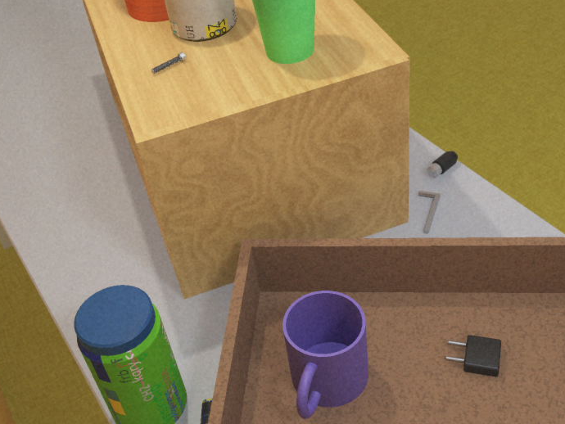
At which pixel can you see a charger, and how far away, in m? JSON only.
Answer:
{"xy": [479, 355], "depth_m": 0.719}

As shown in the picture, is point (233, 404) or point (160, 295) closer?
point (233, 404)

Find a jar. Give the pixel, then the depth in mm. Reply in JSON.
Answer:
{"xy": [131, 359], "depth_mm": 627}

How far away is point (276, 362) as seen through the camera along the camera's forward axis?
755 millimetres

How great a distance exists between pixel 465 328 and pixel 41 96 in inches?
30.19

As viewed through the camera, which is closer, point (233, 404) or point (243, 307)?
point (233, 404)

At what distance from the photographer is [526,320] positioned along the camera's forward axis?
76.0 centimetres

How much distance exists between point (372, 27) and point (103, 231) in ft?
1.354

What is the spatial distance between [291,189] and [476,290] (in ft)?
0.727

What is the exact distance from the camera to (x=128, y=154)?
1.039m

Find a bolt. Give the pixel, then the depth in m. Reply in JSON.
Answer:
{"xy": [169, 63], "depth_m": 0.767}

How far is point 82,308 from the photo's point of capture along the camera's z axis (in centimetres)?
64.7

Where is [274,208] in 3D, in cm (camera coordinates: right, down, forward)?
(-0.8, -0.4, 79.4)

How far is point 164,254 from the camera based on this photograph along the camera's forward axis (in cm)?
88.8

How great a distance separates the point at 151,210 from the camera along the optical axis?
3.109ft

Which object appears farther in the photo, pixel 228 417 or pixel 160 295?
pixel 160 295

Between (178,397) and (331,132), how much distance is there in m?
0.300

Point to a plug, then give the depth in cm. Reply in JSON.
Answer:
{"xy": [442, 164], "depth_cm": 92.5}

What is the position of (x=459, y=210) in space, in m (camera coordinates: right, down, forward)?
(0.210, -0.001, 0.888)

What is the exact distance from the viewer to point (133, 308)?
64.0 cm

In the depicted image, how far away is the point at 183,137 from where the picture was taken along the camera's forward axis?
695 millimetres
